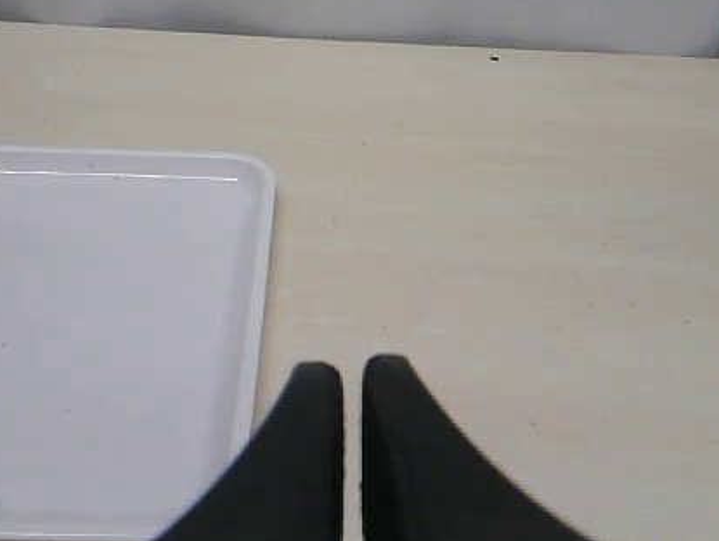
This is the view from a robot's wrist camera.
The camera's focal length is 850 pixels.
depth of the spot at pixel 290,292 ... 17 in
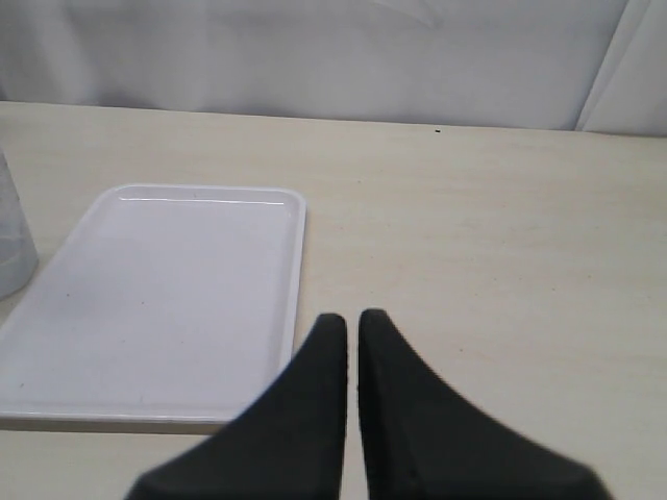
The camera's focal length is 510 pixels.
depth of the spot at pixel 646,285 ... 17 in
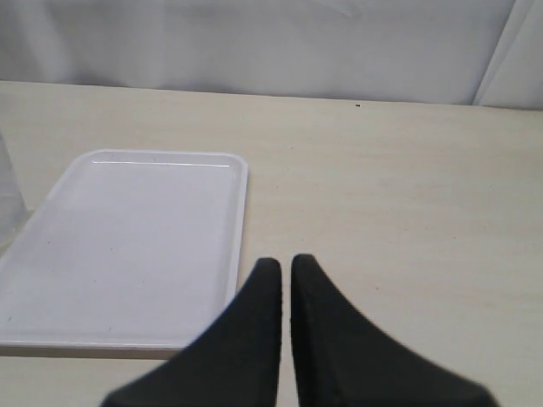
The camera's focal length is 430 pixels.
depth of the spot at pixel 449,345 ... 13 in
